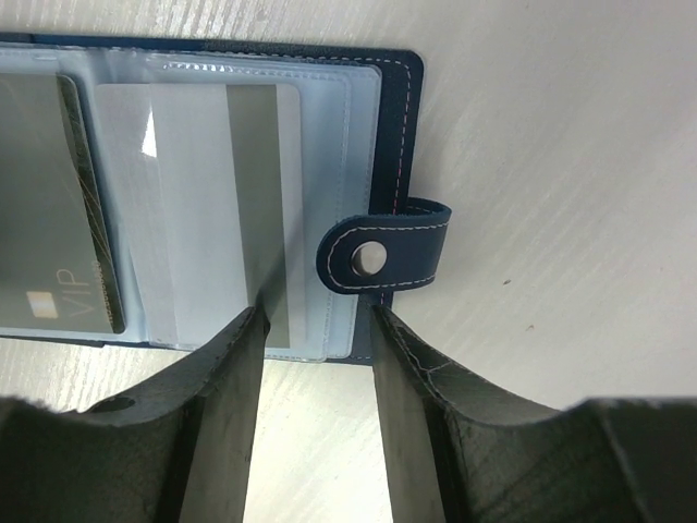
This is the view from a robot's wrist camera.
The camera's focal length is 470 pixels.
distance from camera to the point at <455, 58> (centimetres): 12.6
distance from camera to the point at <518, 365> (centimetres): 17.4
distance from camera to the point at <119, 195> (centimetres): 13.7
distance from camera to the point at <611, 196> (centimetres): 14.4
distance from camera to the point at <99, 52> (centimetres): 12.2
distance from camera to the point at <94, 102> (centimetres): 12.5
